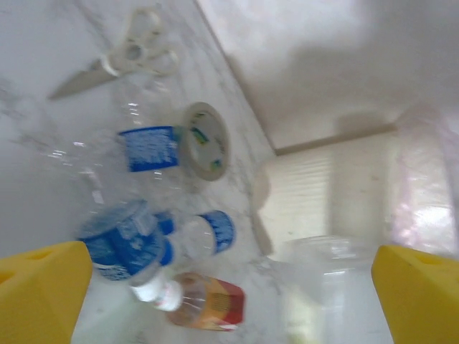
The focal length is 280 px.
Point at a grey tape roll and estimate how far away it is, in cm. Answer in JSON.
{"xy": [206, 140], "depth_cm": 40.2}
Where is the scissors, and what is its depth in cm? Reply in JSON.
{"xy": [136, 55], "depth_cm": 32.9}
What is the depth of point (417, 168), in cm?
37.7
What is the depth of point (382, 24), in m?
0.41
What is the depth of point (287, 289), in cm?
62.7
